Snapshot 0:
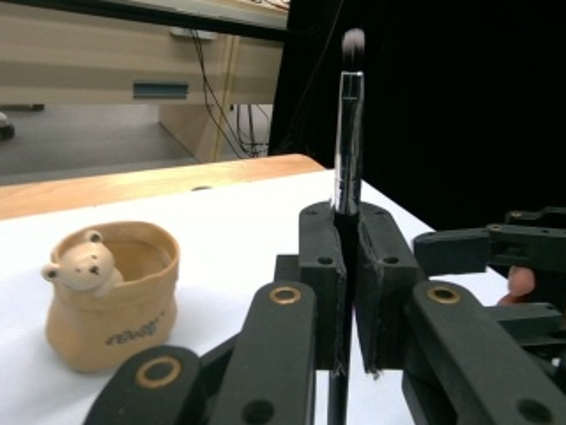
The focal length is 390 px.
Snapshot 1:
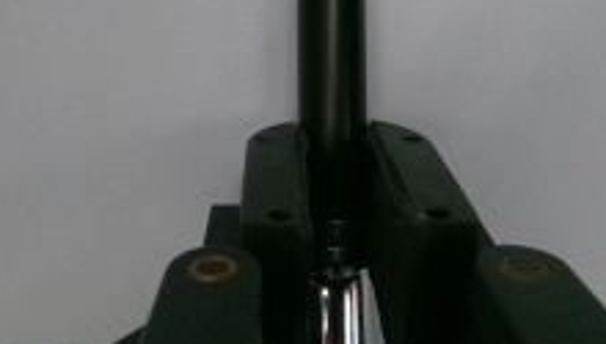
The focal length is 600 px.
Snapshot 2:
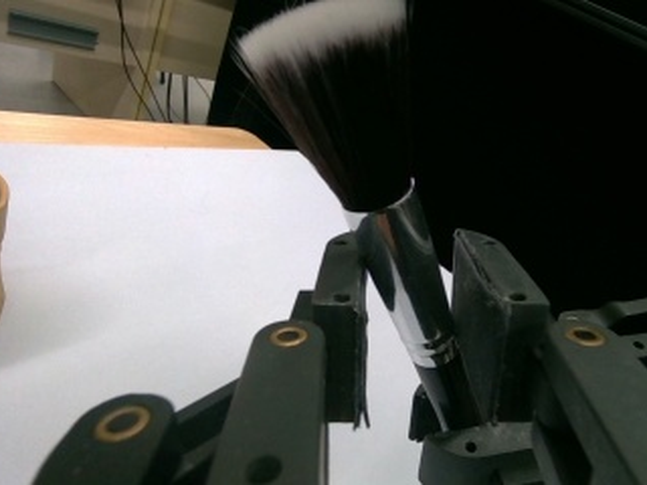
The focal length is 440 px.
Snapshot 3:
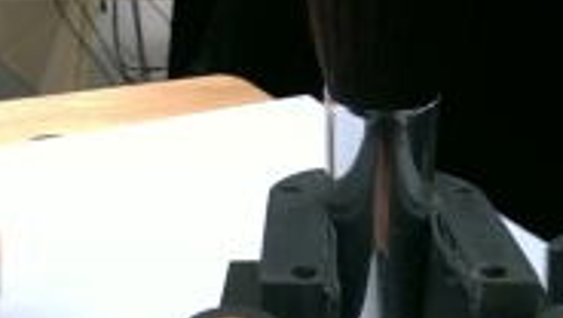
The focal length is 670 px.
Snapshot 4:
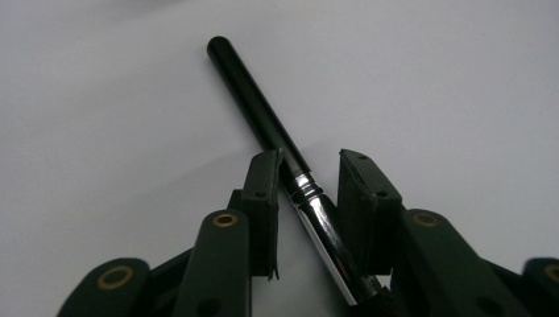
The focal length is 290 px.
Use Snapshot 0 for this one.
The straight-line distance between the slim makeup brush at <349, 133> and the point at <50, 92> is 1503mm.
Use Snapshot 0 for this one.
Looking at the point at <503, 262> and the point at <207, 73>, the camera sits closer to the point at <503, 262>.
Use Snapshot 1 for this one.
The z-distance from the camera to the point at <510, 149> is 110mm.
